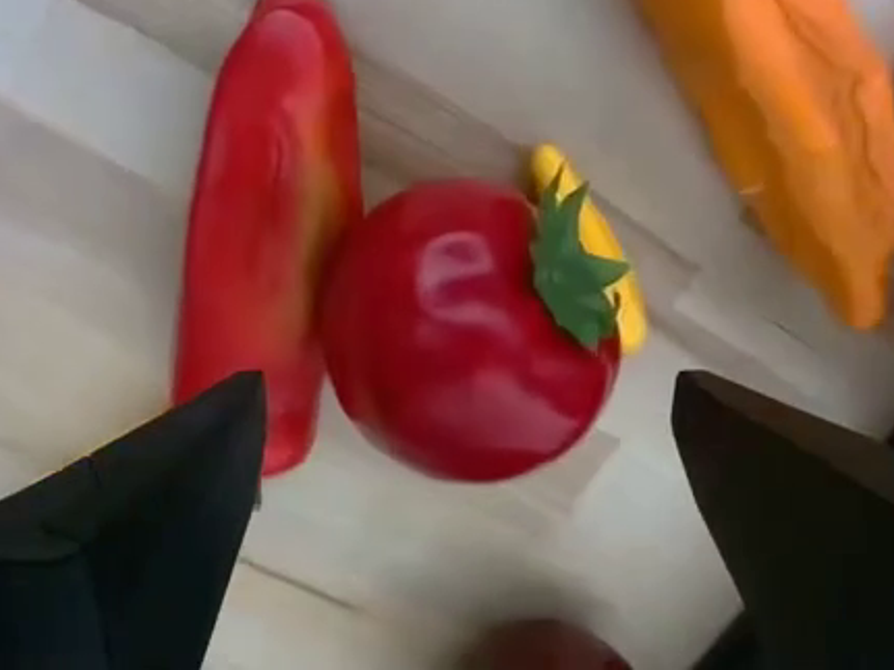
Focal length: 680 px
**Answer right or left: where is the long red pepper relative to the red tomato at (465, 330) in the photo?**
left

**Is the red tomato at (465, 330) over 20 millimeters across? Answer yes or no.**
yes

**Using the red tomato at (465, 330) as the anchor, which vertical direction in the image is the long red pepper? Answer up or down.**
up

